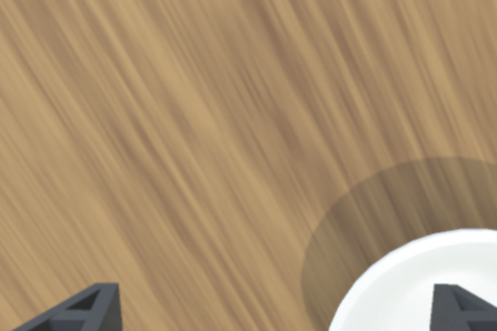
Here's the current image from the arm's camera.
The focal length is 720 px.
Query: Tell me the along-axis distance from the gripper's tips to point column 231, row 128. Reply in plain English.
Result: The forward distance from the fingertips along the gripper's axis to point column 231, row 128 is 9.2 centimetres.
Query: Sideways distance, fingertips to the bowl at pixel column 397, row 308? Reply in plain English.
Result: The TCP must translate sideways to align with the bowl, by 3.9 centimetres to the right.
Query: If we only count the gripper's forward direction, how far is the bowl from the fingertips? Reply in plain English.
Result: To be level with the bowl, the gripper must still advance 8.8 centimetres.
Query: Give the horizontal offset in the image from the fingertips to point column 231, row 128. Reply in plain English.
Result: Laterally, point column 231, row 128 lies away from the gripper tips by 1.3 centimetres to the left.
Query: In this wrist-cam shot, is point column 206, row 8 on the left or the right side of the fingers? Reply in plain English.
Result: The lateral correction needed for point column 206, row 8 is to the left.
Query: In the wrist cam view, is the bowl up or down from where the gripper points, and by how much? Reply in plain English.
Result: For the arm to point straight at the bowl, its up/down shift in the gripper's own frame is 6.2 centimetres down.
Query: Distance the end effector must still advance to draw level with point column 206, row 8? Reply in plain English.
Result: Ignoring sideways offset, point column 206, row 8 is ahead of the fingertips along the approach axis by 9.2 centimetres.
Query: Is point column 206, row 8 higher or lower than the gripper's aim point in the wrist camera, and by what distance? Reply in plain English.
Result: The vertical component of point column 206, row 8's offset from the gripper axis, in the wrist image, is 3.3 centimetres up.
